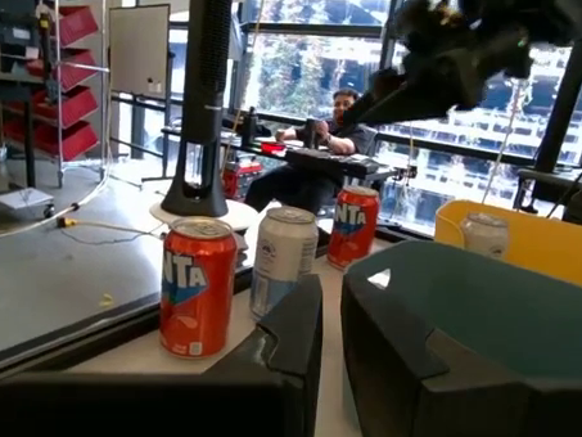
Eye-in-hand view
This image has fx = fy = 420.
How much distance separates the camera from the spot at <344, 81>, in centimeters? 354.4cm.
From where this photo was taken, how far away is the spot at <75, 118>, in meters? Roughly 3.897m.
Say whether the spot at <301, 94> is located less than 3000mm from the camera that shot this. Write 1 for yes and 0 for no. 0
